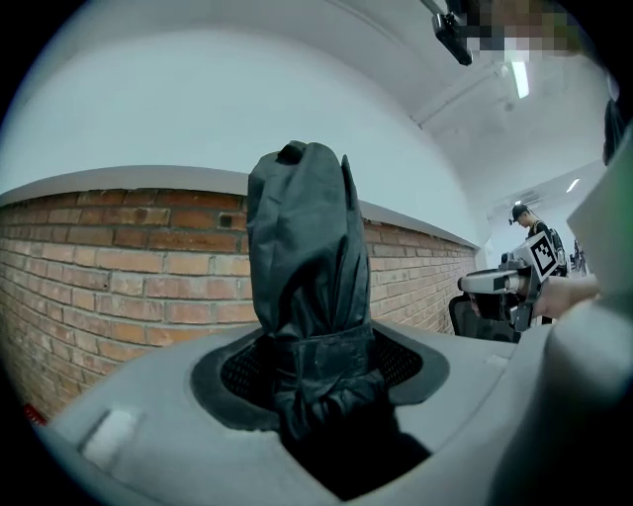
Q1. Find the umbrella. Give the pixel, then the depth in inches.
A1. (306, 247), 3 in

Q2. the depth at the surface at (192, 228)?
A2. 12 in, roughly.

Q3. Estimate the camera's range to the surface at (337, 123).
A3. The surface at (337, 123) sits about 18 in away.

